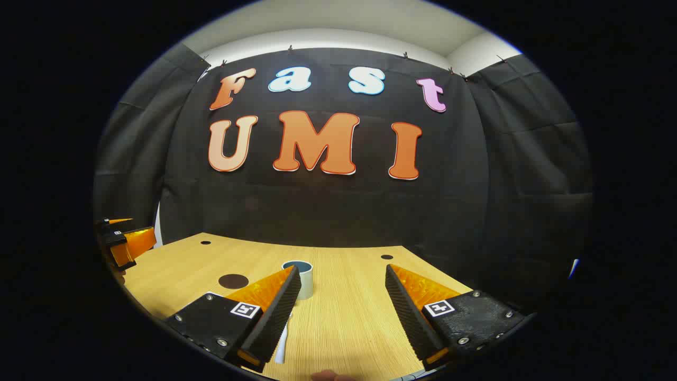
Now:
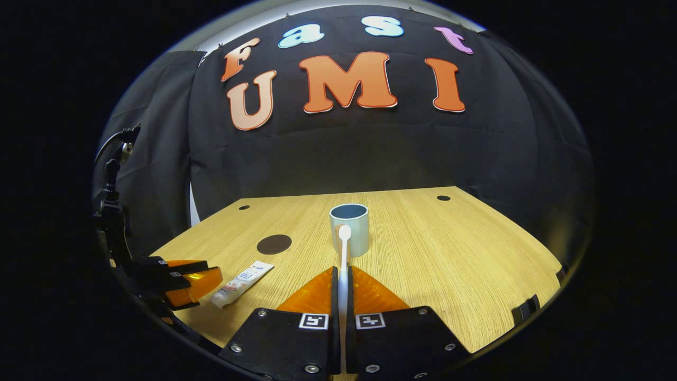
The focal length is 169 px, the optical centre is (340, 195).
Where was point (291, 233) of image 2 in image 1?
[248, 275]
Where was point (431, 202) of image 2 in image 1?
[374, 260]
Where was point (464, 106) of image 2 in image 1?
[418, 173]
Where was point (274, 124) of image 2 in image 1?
[244, 172]
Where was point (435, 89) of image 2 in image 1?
[394, 156]
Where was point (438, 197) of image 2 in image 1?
[382, 256]
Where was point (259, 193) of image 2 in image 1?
[221, 232]
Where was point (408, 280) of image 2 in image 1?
[342, 322]
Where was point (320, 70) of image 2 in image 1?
[295, 127]
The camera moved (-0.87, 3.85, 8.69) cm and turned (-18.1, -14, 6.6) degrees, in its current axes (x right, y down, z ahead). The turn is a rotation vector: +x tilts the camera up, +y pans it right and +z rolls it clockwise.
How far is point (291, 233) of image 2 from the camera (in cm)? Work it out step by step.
In image 1: (248, 275)
Lens distortion: too large to triangulate
Depth: about 42.2 cm
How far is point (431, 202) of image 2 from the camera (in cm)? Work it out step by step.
In image 1: (374, 260)
Lens distortion: too large to triangulate
Depth: about 53.2 cm
